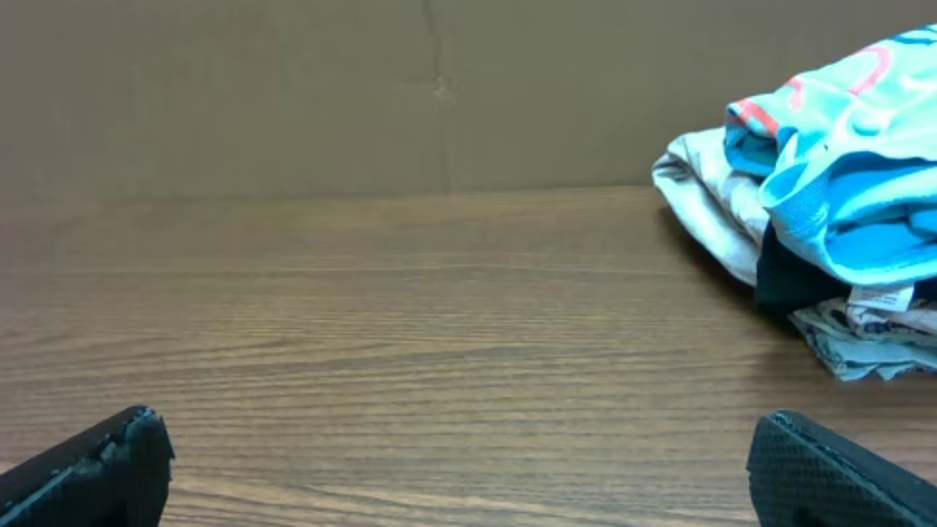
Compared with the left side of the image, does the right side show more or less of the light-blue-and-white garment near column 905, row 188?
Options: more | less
more
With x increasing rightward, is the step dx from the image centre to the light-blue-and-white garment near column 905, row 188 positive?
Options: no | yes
yes
